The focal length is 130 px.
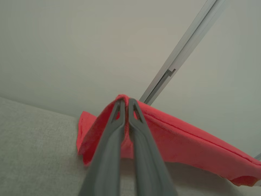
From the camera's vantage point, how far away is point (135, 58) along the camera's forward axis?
1.572 feet

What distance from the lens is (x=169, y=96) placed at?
59.4 cm

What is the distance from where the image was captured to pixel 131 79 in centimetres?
52.3

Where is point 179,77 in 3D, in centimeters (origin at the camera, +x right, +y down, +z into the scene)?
(19.9, -8.4, 54.6)

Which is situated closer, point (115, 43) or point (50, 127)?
point (50, 127)

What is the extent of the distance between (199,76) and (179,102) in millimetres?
143

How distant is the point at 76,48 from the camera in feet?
1.426

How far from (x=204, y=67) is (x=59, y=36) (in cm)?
54.3

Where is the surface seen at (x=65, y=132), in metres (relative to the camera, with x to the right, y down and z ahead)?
(-0.105, 0.057, 0.215)

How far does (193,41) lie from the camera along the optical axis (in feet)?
1.553

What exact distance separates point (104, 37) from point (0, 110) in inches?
13.34

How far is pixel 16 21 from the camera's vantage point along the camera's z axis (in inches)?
14.61

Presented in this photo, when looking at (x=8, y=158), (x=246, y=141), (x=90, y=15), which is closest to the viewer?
(x=8, y=158)

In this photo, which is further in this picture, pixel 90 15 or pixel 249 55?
pixel 249 55

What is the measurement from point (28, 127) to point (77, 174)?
102mm

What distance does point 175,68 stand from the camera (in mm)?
525

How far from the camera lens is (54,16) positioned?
14.89 inches
